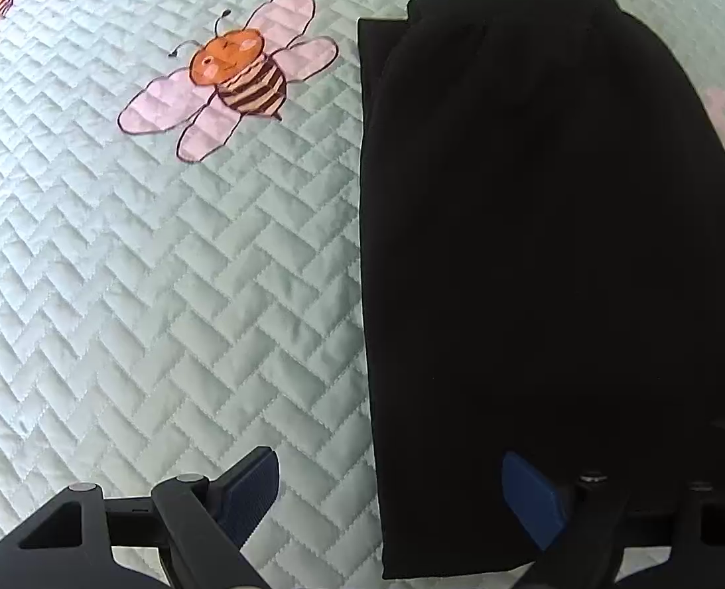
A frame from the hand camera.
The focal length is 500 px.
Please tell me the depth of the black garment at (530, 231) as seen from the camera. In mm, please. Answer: 190
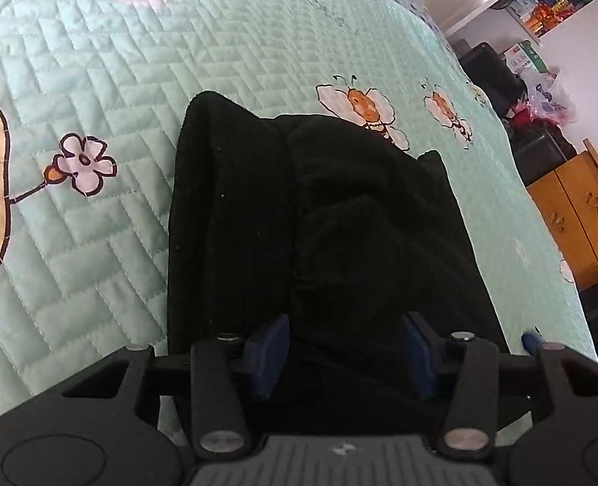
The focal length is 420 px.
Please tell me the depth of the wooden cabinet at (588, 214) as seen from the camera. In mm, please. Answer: 1161
